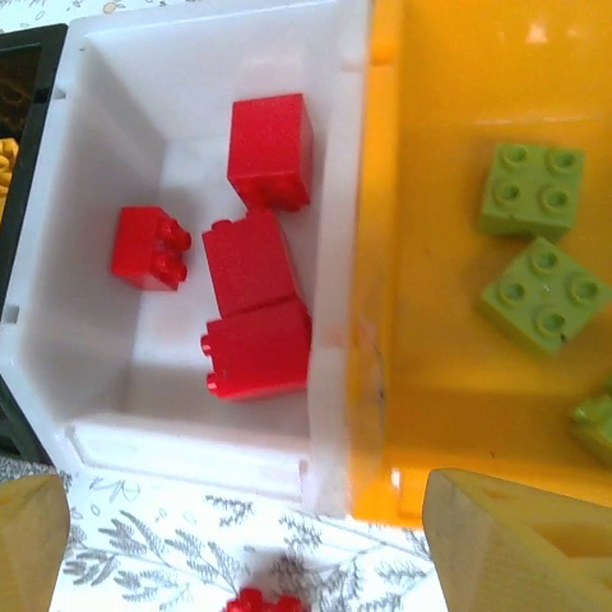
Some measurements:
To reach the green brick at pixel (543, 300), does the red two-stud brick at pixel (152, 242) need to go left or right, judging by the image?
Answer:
right
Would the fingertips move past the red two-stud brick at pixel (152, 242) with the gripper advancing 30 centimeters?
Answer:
yes
